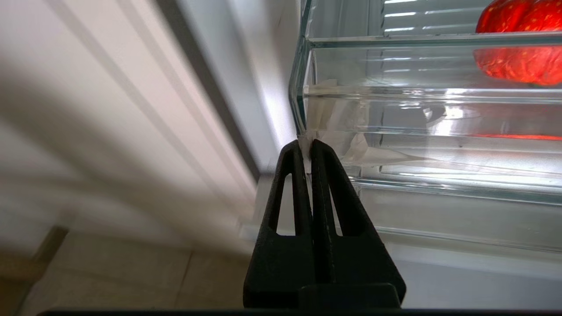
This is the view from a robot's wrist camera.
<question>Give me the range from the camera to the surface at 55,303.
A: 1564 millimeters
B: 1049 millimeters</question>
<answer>B</answer>
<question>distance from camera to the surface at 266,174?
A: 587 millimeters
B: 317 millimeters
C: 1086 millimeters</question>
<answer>B</answer>
